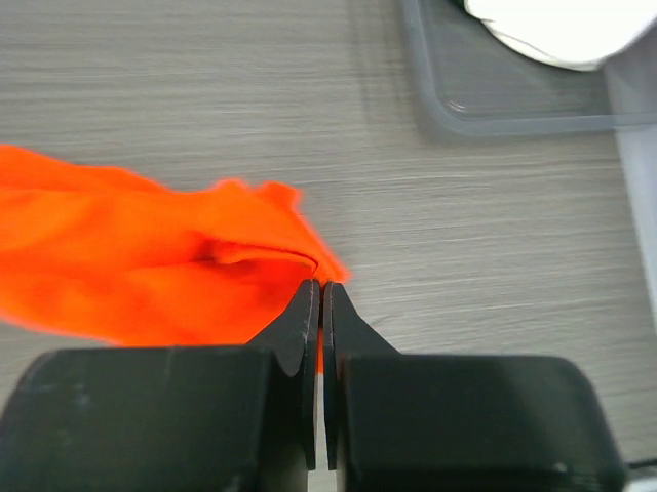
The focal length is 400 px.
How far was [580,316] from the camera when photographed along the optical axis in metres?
0.392

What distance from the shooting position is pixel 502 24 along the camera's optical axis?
0.418 m

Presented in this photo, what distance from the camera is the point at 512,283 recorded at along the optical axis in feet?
1.277

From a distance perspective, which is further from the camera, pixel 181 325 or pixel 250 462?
pixel 181 325

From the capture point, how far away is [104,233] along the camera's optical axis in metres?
0.298

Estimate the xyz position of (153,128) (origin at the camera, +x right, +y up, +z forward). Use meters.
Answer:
(-0.164, 0.109, 0.372)

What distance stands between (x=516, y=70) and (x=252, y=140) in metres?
0.295

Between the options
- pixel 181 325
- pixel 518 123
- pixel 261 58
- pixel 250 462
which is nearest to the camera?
pixel 250 462

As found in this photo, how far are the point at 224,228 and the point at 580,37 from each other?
0.395m

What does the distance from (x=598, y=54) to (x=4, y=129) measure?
1.875 feet

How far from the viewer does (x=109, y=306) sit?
0.964ft

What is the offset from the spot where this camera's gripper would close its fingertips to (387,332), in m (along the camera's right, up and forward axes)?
(0.055, -0.061, 0.216)

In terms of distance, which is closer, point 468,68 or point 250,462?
point 250,462

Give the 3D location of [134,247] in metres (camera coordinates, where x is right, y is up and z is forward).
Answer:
(-0.146, -0.002, 0.299)

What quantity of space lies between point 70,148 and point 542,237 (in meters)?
0.457

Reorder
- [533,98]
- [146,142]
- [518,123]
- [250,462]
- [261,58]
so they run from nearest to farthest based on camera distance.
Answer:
[250,462] → [518,123] → [146,142] → [261,58] → [533,98]

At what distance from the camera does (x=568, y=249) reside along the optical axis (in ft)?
1.323

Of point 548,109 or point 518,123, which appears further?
point 548,109

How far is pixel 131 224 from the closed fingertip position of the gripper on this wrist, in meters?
0.213

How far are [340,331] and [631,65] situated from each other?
52.0 cm

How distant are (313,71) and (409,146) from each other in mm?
122

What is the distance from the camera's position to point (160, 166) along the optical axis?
366 millimetres

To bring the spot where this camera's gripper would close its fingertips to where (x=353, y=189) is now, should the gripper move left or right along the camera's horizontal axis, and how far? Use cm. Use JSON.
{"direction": "right", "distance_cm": 2.5}

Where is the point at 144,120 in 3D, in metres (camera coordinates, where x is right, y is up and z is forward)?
(-0.173, 0.117, 0.372)

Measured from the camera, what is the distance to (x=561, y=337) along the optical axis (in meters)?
0.386

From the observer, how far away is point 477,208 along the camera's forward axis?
398 mm

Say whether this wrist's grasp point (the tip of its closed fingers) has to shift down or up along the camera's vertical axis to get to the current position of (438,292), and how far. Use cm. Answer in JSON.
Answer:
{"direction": "down", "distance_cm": 2.6}
